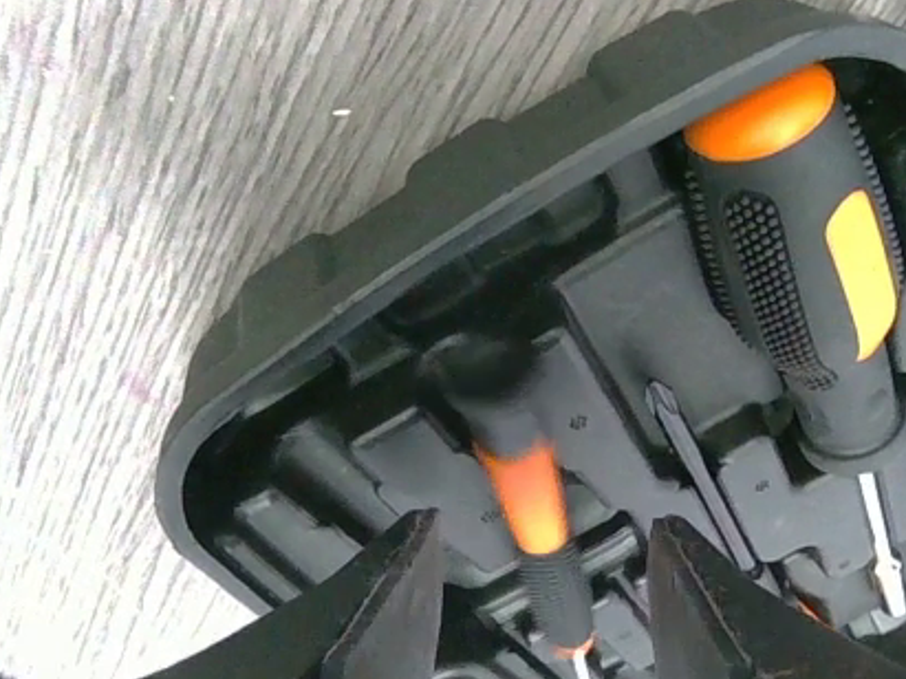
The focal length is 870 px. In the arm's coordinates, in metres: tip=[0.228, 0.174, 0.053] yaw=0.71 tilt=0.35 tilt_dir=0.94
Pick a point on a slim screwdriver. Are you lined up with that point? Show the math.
Slim screwdriver: at (523, 490)
Where the gripper would land: (523, 482)
Gap right in the image: about -0.001 m
Gap up in the image: about -0.002 m
Image right, in the arm's axes = (cos(yaw), sin(yaw)) = (cos(0.71), sin(0.71)) = (0.758, 0.652)
Image up, in the arm's axes = (-sin(yaw), cos(yaw)) = (-0.652, 0.758)
Move = gap right * image right + gap up * image up = -0.001 * (0.758, 0.652) + (-0.002) * (-0.652, 0.758) = (0.001, -0.002) m
New position = tip + move = (0.228, 0.174) + (0.001, -0.002) = (0.229, 0.172) m
Distance to move = sqrt(0.001^2 + (-0.002)^2) = 0.002 m
Lined up (within 0.02 m)? 0.002 < 0.02, so yes
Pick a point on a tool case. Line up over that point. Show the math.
Tool case: at (281, 358)
Where the gripper would land: (523, 482)
Gap right in the image: about -0.034 m
Gap up in the image: about 0.041 m
Image right, in the arm's axes = (cos(yaw), sin(yaw)) = (cos(0.71), sin(0.71)) = (0.758, 0.652)
Image up, in the arm's axes = (-sin(yaw), cos(yaw)) = (-0.652, 0.758)
Move = gap right * image right + gap up * image up = -0.034 * (0.758, 0.652) + 0.041 * (-0.652, 0.758) = (-0.053, 0.009) m
New position = tip + move = (0.228, 0.174) + (-0.053, 0.009) = (0.175, 0.183) m
Distance to move = sqrt((-0.053)^2 + 0.009^2) = 0.054 m
Lined up to begin with (within 0.02 m)? 0.054 >= 0.02, so no
